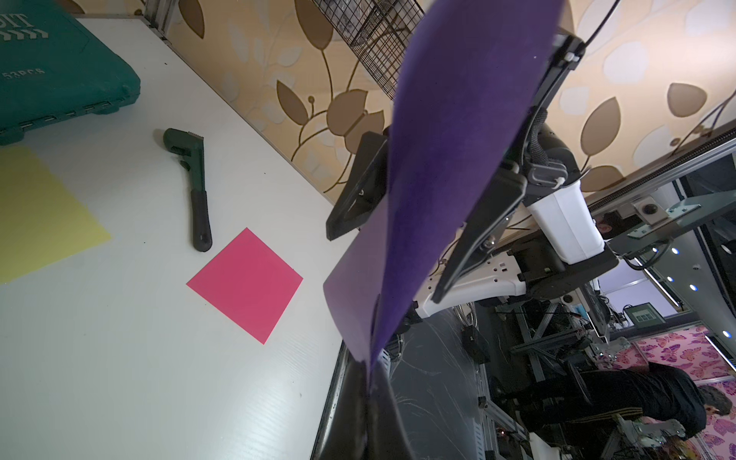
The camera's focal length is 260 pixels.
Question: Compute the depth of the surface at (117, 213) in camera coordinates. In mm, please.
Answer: 357

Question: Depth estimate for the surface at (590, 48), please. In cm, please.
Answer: 49.4

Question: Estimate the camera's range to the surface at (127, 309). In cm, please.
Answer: 31.8

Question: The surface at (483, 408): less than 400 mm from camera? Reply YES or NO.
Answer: NO

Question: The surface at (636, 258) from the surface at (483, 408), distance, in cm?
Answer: 53.2

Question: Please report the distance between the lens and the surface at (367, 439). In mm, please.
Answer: 65

